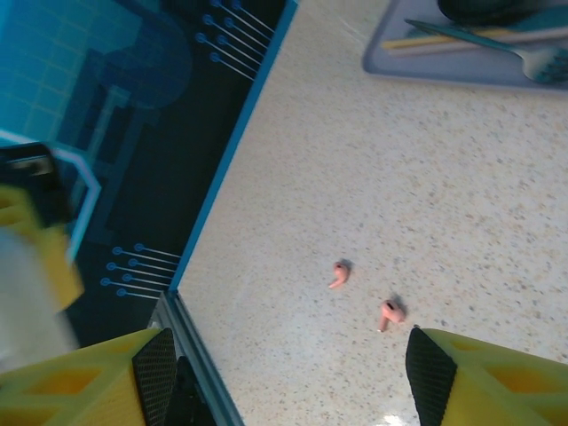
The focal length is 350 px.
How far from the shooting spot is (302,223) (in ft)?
1.547

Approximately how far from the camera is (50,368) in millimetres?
68

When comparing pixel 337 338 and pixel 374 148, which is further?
pixel 374 148

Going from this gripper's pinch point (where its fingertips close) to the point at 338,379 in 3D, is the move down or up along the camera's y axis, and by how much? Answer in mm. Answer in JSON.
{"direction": "down", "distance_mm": 131}

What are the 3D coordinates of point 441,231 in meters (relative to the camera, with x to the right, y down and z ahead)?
(0.141, 0.013, 0.312)

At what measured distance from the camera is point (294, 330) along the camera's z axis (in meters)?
0.424

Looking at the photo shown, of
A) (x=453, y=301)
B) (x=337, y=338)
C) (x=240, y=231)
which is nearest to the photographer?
(x=453, y=301)

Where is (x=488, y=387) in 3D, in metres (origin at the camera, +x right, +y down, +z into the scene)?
(0.035, 0.030, 0.060)

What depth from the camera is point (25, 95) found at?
0.575 meters

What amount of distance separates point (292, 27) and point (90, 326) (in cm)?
74.3

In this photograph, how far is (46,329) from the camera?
11.6 cm

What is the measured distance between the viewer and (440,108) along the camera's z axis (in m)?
0.350

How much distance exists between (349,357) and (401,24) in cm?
39.1

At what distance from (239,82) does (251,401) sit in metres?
0.608

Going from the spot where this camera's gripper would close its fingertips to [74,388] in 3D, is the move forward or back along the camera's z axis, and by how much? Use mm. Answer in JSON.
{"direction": "back", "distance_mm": 22}

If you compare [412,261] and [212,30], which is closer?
[412,261]

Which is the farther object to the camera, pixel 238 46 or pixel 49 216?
pixel 238 46

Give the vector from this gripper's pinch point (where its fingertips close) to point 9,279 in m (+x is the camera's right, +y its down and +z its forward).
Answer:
(-0.090, -0.014, 0.018)

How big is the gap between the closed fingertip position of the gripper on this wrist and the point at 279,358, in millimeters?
365

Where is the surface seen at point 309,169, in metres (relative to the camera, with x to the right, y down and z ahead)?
(0.034, -0.066, 0.493)

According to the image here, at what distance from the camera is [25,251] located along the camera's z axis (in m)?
0.119

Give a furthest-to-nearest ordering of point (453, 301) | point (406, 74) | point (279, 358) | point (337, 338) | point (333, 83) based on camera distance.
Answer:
point (333, 83)
point (279, 358)
point (406, 74)
point (337, 338)
point (453, 301)

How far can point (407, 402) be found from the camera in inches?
11.45

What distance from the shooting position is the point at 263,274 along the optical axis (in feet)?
1.666

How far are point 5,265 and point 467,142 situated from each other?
13.38 inches

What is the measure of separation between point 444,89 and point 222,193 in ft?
1.503

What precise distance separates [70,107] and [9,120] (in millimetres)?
93
